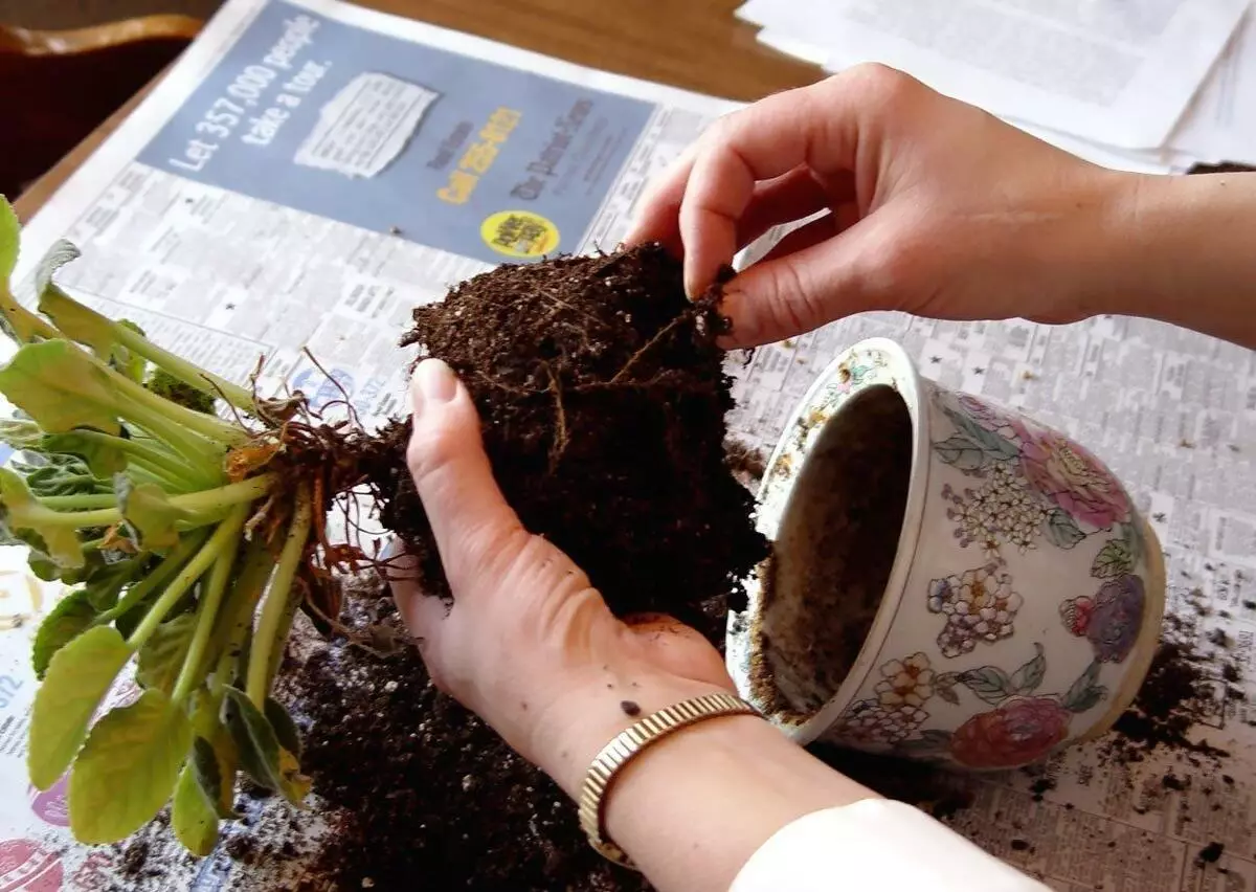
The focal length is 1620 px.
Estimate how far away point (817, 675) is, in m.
0.486
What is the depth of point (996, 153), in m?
0.439
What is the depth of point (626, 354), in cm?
41.8
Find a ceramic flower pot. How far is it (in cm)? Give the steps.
Location: (942, 577)
Opposite edges: (765, 475), (1138, 686)
Apparent size = sqrt((1138 - 765)**2 + (686 - 475)**2) = 429 px
Real size ~ 12.0 cm
Distance = focal length * real size / apparent size = 1620 * 12.0 / 429 = 45.3 cm
